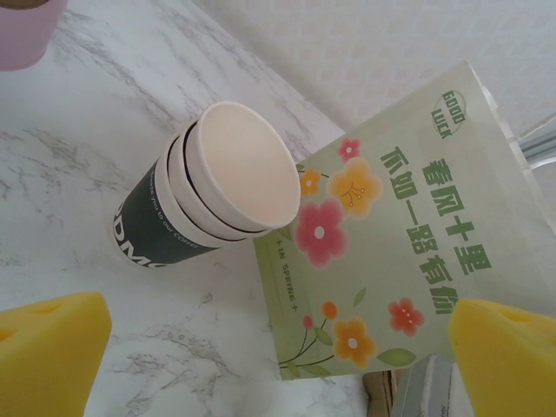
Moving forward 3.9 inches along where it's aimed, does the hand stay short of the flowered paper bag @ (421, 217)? yes
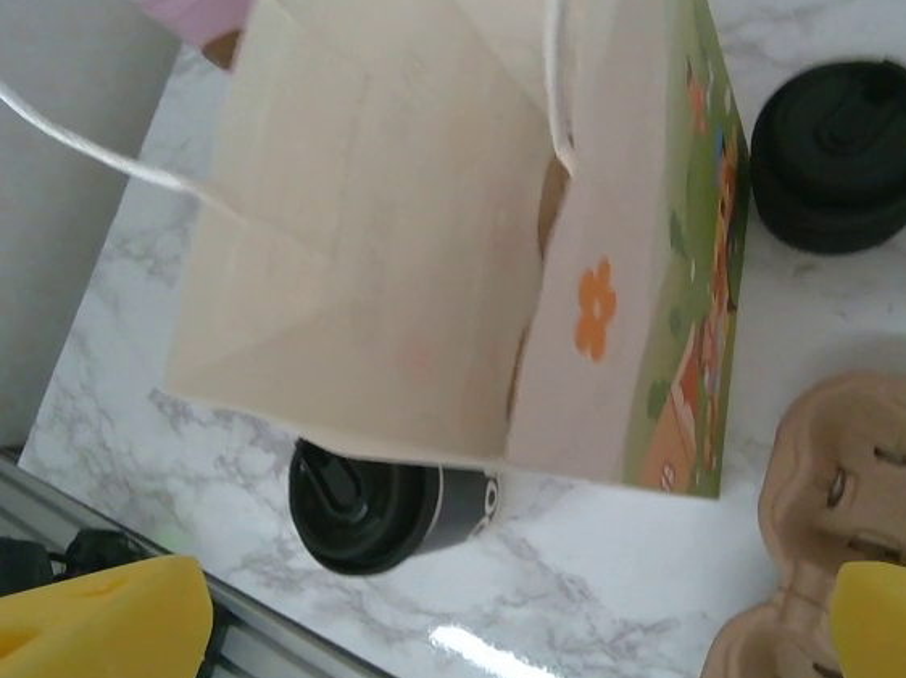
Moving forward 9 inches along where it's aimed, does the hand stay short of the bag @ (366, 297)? no
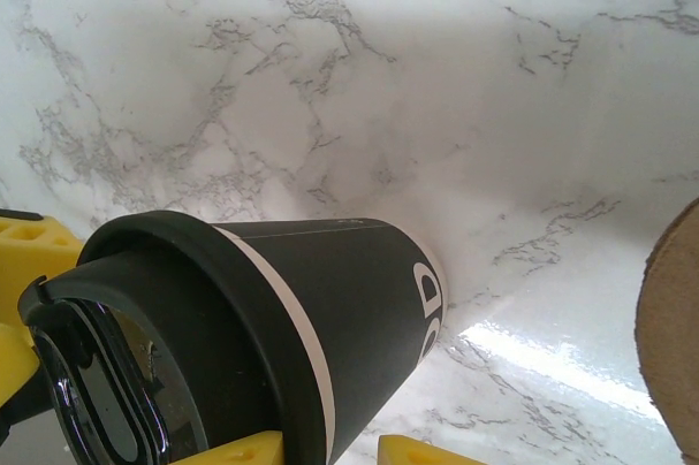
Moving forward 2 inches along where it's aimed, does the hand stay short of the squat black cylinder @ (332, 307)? no
